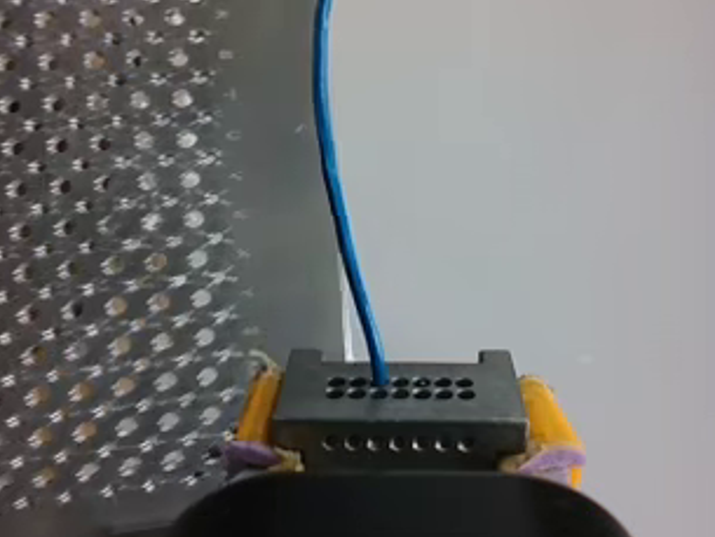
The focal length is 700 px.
What's the distance to the point at (303,109) from the camera position? Reply in plain English.
Relative to the camera, the point at (303,109) sits at a depth of 37.1 cm.

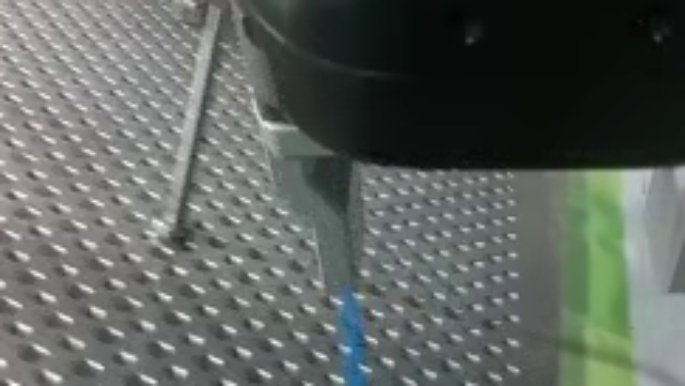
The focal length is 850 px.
What's the distance to the green tape at pixel (604,345) from the camera position? Reply in plain English.
Relative to the camera, the green tape at pixel (604,345) sits at a depth of 42.9 cm.

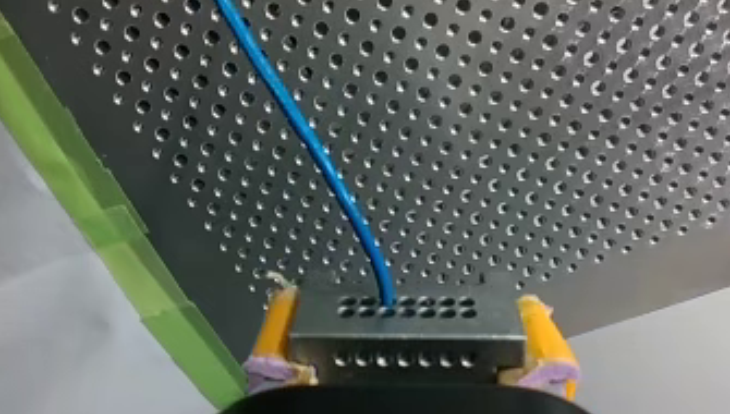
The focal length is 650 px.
What's the distance to the point at (127,221) from the camera position? Reply in plain English.
Relative to the camera, the point at (127,221) sits at a depth of 45.5 cm.

